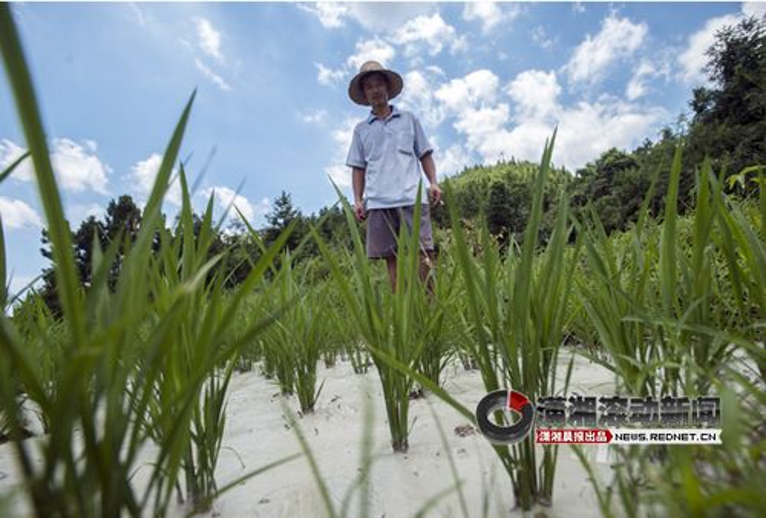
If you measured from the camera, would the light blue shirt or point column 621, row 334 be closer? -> point column 621, row 334
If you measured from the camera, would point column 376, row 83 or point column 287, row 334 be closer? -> point column 287, row 334
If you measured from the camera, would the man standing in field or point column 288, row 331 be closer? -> point column 288, row 331
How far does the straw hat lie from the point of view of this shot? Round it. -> 10 feet
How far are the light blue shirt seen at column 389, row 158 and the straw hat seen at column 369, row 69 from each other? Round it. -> 2 feet
